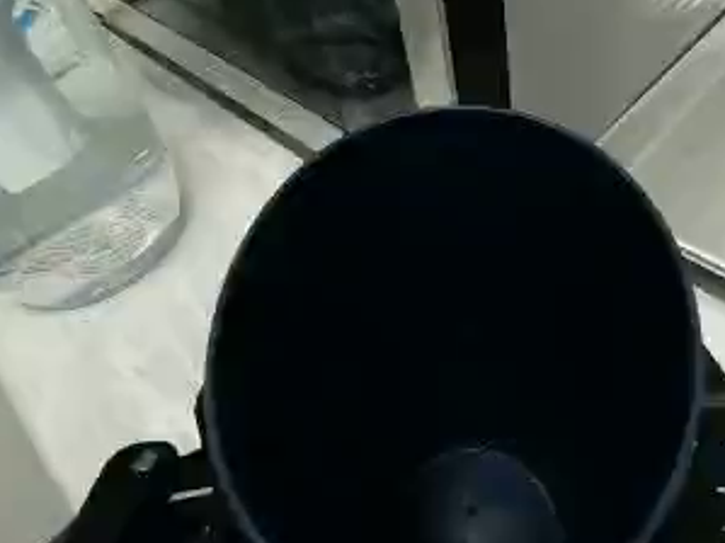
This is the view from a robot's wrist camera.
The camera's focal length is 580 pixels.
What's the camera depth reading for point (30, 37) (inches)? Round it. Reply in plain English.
10 inches.

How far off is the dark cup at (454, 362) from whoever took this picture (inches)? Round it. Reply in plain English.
Close to 7 inches.

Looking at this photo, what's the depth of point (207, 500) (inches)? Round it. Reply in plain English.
5 inches from the camera.

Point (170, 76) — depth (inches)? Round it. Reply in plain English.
The depth is 19 inches.

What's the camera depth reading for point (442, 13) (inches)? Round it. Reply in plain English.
Point (442, 13) sits about 7 inches away.

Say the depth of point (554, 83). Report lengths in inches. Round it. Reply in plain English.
9 inches.

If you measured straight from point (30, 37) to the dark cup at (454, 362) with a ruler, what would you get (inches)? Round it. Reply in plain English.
It comes to 9 inches.

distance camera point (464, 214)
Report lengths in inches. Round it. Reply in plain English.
I'd say 5 inches.

